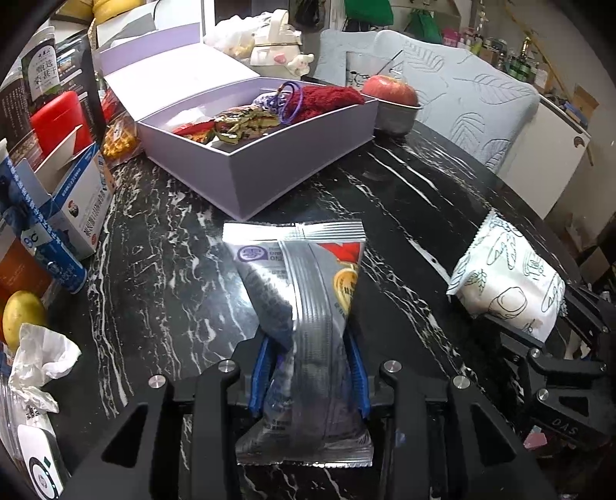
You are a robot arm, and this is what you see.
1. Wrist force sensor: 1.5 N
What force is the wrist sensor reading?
1.5 N
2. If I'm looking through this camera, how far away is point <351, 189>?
Maybe 20.6 cm.
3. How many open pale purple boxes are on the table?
One
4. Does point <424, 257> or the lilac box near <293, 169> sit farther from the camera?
The lilac box near <293, 169> is the more distant one.
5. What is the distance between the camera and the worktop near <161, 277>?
Estimated at 14.5 cm.
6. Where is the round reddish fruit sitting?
It is in a small metal bowl next to the open box.
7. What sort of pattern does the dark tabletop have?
White marble-like veins
